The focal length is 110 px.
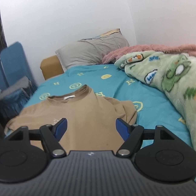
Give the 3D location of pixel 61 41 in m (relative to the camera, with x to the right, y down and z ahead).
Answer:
(-0.369, -0.583, 1.003)

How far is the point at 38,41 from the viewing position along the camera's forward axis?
0.964 meters

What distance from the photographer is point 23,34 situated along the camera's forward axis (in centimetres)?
89.1

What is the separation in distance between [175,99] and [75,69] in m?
0.720

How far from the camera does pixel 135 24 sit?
3.170 feet

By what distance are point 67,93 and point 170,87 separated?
43.7 cm

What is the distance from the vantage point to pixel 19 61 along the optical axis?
99.5 cm

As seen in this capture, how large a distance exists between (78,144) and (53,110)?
23.3 cm

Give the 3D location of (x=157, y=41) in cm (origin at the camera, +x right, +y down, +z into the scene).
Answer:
(50.1, -46.3, 75.0)

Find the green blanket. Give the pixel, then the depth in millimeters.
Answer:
(180, 84), 262 millimeters

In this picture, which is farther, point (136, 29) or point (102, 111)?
point (136, 29)

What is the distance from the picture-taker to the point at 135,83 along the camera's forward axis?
52.2cm

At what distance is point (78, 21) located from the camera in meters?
0.931

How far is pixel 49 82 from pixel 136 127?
0.843m

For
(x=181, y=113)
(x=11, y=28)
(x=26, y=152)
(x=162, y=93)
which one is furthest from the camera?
(x=11, y=28)

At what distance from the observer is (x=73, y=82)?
686 millimetres

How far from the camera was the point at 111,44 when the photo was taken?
2.993ft

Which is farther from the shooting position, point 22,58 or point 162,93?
point 22,58
